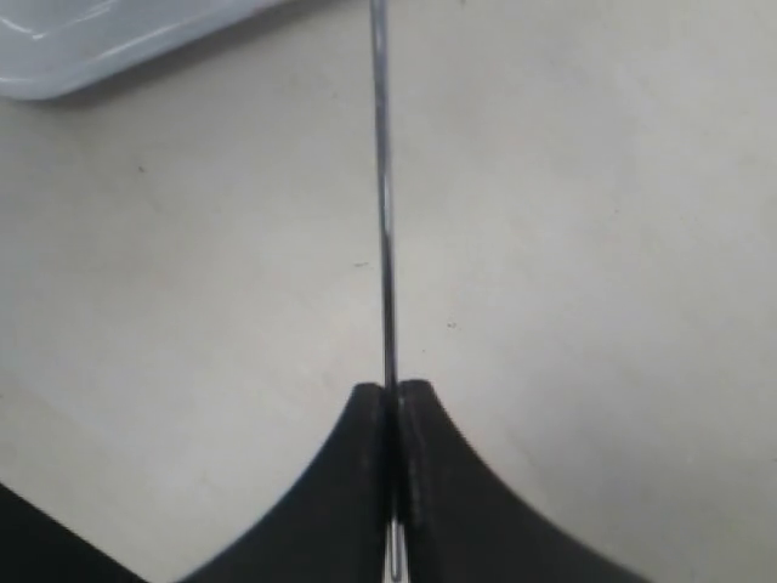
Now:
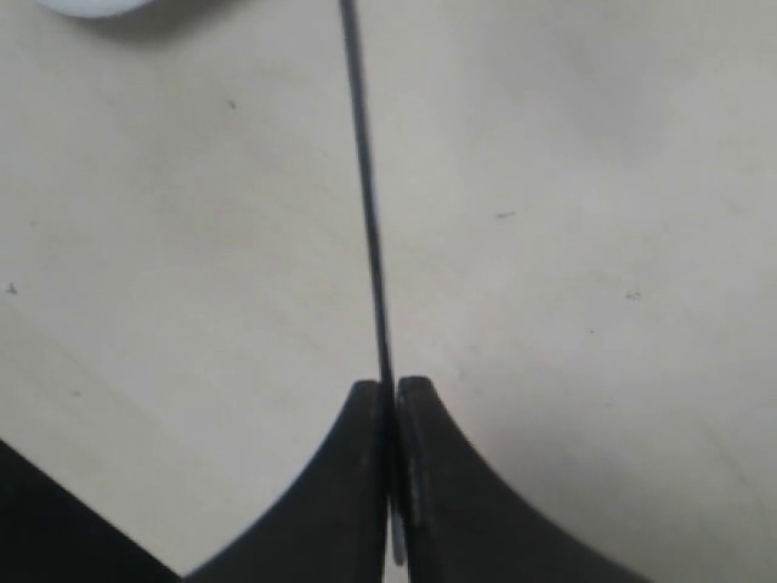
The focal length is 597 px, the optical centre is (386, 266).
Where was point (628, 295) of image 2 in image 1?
[447, 330]
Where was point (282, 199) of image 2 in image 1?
[181, 247]
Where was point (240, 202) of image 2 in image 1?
[146, 247]
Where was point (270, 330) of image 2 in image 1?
[168, 350]
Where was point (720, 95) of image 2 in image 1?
[510, 192]
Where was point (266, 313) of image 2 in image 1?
[165, 336]
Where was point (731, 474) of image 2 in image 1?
[520, 460]
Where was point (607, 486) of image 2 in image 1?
hidden
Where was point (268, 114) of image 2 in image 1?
[172, 180]
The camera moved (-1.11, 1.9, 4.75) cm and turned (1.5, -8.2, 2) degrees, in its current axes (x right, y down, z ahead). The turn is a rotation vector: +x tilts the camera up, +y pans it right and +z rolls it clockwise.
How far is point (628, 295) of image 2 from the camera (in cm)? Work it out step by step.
Same point in image 1: (447, 330)
Lens distortion: small
Without the rotation = (447, 330) rotated by (-1.5, 8.2, -2) degrees = (538, 344)
Shift in x = 538 - 628 = -90 px
Pixels from centre = 538 - 386 = 152 px
Depth = (focal length * move right - pixels from centre * move ahead) / shift = (597 * (-1.11) - 152 * 4.75) / (-90) = (-662.67 - 722) / (-90) = -1384.67 / (-90) = 15.4 cm
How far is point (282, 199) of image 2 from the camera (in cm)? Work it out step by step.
Same point in image 1: (181, 247)
Lens distortion: small
Without the rotation = (181, 247) rotated by (-1.5, 8.2, -2) degrees = (272, 269)
Shift in y = 269 - 199 = 70 px
Pixels from centre = 269 - 266 = 3 px
Depth = (focal length * move down - pixels from centre * move ahead) / shift = (597 * 1.9 - 3 * 4.75) / 70 = (1134.3 - 14.25) / 70 = 1120.05 / 70 = 16.0 cm
